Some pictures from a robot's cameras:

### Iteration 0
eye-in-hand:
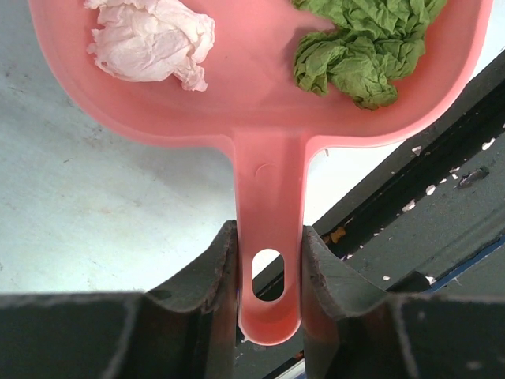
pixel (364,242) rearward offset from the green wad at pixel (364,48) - 6.2 centimeters
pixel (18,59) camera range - 13.6 centimeters
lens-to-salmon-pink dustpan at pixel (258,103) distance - 13.5 centimeters
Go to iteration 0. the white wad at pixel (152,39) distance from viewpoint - 11.9 centimeters

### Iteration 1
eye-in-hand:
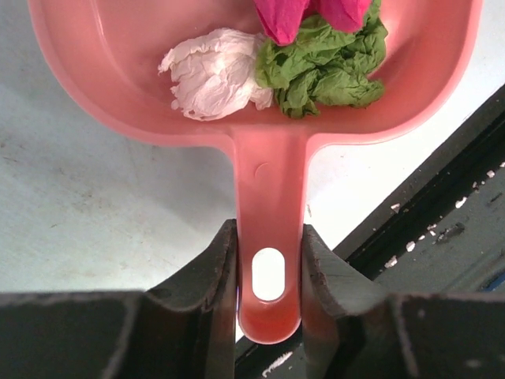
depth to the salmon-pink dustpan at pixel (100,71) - 12.4 centimeters

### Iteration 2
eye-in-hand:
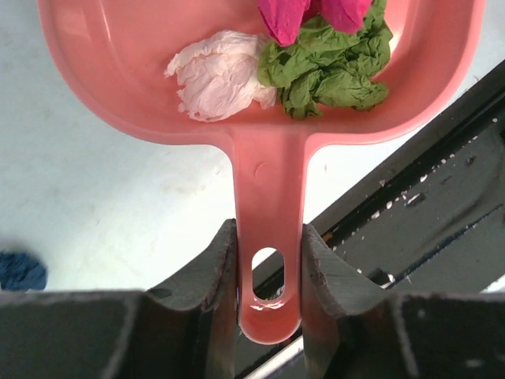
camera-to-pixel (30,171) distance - 26.1 centimeters

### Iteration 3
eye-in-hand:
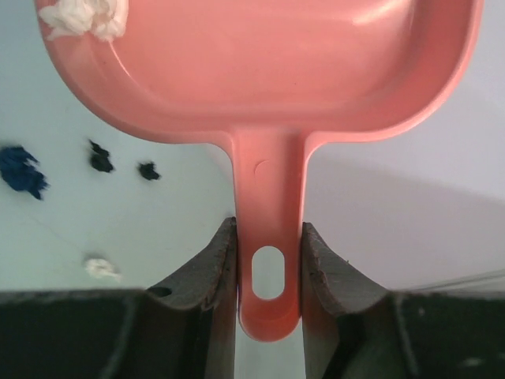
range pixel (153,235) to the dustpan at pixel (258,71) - 51.5 centimeters
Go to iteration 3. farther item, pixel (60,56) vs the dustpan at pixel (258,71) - The dustpan at pixel (258,71)

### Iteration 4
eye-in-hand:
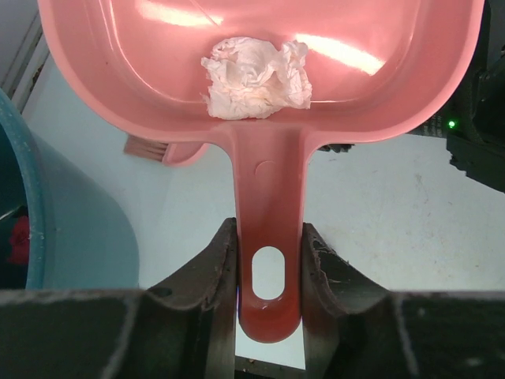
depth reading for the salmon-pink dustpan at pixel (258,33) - 13.5 centimeters

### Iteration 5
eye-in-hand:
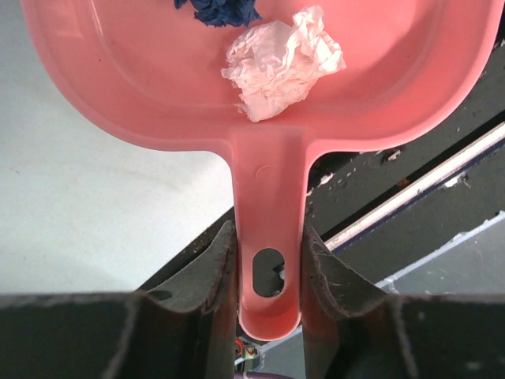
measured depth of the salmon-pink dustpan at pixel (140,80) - 13.5 centimeters
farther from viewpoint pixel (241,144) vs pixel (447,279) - Pixel (447,279)
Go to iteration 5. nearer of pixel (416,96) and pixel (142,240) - Pixel (416,96)
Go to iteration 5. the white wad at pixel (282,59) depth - 11.9 centimeters
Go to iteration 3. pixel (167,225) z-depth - 64.0 centimeters
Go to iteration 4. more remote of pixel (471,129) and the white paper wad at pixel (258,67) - Pixel (471,129)
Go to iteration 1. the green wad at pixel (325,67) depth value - 12.4 centimeters
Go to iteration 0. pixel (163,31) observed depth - 11.9 centimeters
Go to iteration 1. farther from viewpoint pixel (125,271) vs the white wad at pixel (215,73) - Pixel (125,271)
